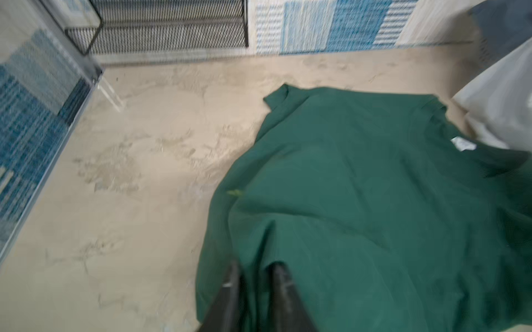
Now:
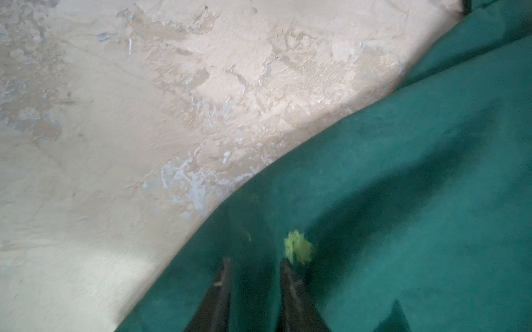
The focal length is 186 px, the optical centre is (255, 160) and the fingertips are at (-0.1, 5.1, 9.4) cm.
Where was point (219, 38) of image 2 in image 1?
[196, 136]
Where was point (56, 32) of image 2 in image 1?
[132, 154]
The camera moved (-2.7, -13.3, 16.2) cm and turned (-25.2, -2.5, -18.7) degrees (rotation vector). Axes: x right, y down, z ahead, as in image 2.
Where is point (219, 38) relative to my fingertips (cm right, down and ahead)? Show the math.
In image 1: (196, 136)
Lens distortion: small, but non-square pixels can throw off triangulation
Estimated depth ≈ 14.3 cm
Right of the camera ≈ -2.8 cm
Down from the camera ≈ -8.8 cm
Offset = (right, down, depth) - fingertips = (-2.8, -8.8, 14.3) - (-0.1, 5.1, 9.4) = (-2.7, -13.9, 4.9) cm
If I closed now, would that point be between the fingertips? no
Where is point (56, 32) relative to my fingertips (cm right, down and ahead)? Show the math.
In image 1: (132, 154)
Lens distortion: small
Corrected for the turn = (132, 154) rotated by (25.2, 2.5, 18.7) degrees = (147, 21)
Shift in x = 147 - 56 = 91 px
Pixels from centre = 147 - 255 = -108 px
Depth = (focal length * move right - pixels from centre * move ahead) / shift = (186 * (-2.7) - (-108) * 16.2) / 91 = (-502.2 - (-1749.6)) / 91 = 1247.4 / 91 = 13.7 cm
Right of the camera ≈ -14.7 cm
Down from the camera ≈ -8.9 cm
Offset = (right, down, depth) - fingertips = (-14.7, -8.9, 13.7) - (-0.1, 5.1, 9.4) = (-14.6, -14.0, 4.3) cm
If I closed now, would that point be between the fingertips? no
